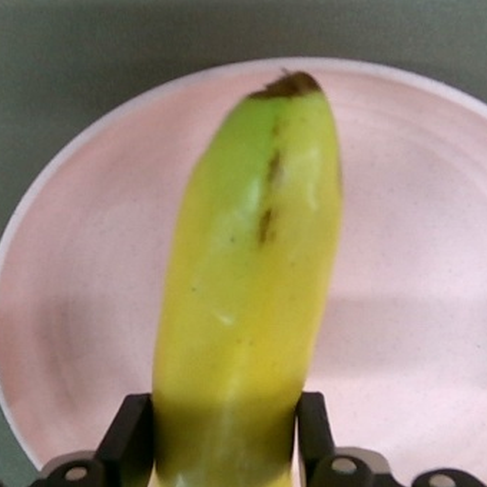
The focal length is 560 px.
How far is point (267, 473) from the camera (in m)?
0.137
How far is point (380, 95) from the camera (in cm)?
15.1
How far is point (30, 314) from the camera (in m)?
0.183
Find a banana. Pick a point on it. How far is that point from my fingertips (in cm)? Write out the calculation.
Where the fingertips would meet: at (223, 421), depth ≈ 16.4 cm
Banana: at (261, 209), depth ≈ 11.8 cm
Ahead = object depth - fingertip depth = 11.8 - 16.4 = -4.6 cm
Right of the fingertips ≈ 1.1 cm
Down from the fingertips ≈ -6.2 cm
Straight-line distance = sqrt(ahead^2 + right^2 + down^2) = sqrt((-4.6)^2 + 1.1^2 + (-6.2)^2) = 7.8 cm
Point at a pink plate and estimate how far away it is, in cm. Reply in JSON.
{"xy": [471, 347], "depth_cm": 18.7}
